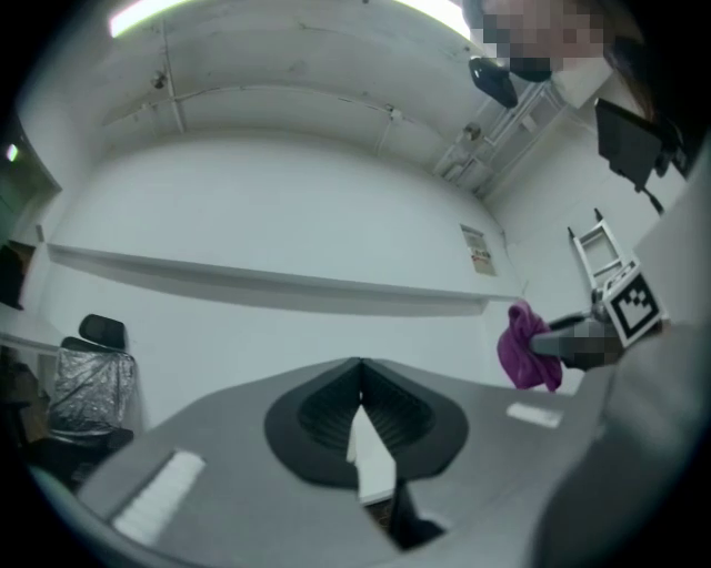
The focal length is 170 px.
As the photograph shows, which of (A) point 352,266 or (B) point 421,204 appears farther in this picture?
(B) point 421,204

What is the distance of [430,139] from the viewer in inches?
45.83

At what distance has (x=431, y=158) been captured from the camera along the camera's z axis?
4.344 feet

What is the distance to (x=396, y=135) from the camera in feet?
3.850

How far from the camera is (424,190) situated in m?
1.201

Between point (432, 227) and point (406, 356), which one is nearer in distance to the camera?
point (406, 356)

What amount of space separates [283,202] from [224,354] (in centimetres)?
78.1

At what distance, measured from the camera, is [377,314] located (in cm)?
84.1

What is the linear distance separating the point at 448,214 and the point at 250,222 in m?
1.329

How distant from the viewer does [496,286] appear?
3.384ft

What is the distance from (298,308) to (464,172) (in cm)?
194.6

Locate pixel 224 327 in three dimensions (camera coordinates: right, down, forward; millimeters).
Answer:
(-605, 224, 633)

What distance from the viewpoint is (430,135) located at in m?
1.134

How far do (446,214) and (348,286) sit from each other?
0.979 m

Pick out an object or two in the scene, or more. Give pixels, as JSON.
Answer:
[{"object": "cloth", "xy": [523, 350]}]

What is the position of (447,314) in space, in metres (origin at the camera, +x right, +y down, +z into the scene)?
(0.574, 0.225, 0.968)

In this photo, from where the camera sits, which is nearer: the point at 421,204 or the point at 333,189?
the point at 333,189

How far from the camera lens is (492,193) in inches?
57.64
